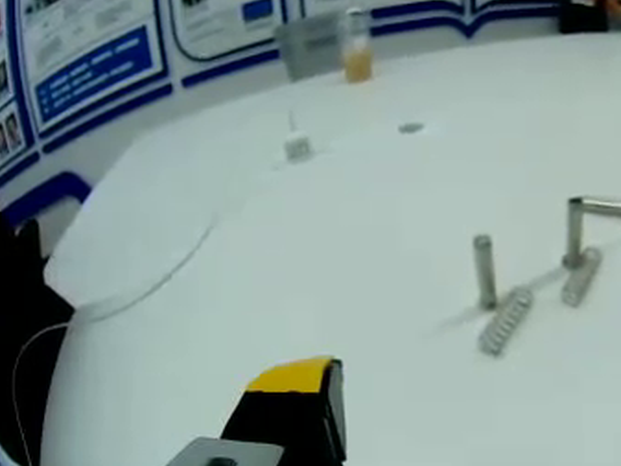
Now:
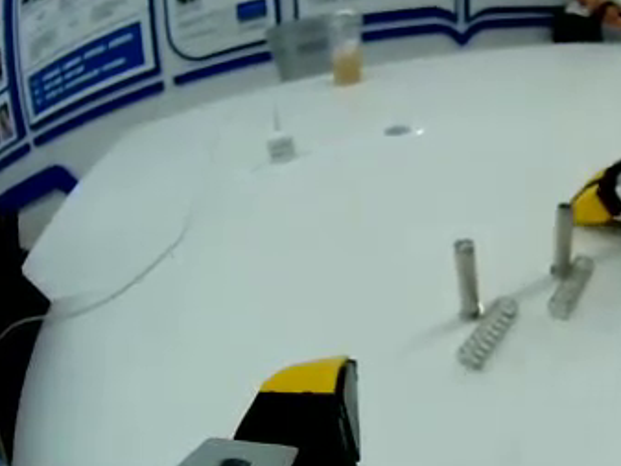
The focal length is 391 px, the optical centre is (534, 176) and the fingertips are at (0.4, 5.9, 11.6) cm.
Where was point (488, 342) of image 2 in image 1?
[505, 330]
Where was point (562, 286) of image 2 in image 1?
[574, 276]
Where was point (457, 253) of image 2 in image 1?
[476, 248]
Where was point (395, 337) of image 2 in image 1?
[413, 328]
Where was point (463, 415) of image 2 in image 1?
[482, 399]
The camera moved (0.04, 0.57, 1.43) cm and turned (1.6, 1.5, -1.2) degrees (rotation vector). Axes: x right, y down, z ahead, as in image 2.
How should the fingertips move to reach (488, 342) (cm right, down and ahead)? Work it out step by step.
Match in image 1: (505, 330)
Lens distortion: small
Corrected for the turn = (505, 330) rotated by (-1.6, -1.5, 1.2) degrees = (491, 342)
Parallax in x = 491 - 488 = 3 px, too small to triangulate
Estimated depth ≈ 22.1 cm
Right of the camera ≈ -2.8 cm
Down from the camera ≈ 10.1 cm
Offset = (right, down, depth) - fingertips = (-2.8, 10.1, 22.1) - (0.4, 5.9, 11.6) = (-3.2, 4.2, 10.5) cm
Is that point where the fingertips would close? no
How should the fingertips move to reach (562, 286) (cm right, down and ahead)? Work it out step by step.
Match in image 1: (574, 276)
Lens distortion: small
Corrected for the turn = (574, 276) rotated by (-1.6, -1.5, 1.2) degrees = (562, 288)
Parallax in y = 288 - 286 = 2 px, too small to triangulate
Estimated depth ≈ 26.3 cm
Right of the camera ≈ 2.0 cm
Down from the camera ≈ 7.6 cm
Offset = (right, down, depth) - fingertips = (2.0, 7.6, 26.3) - (0.4, 5.9, 11.6) = (1.6, 1.7, 14.7) cm
Is that point where the fingertips would close? no
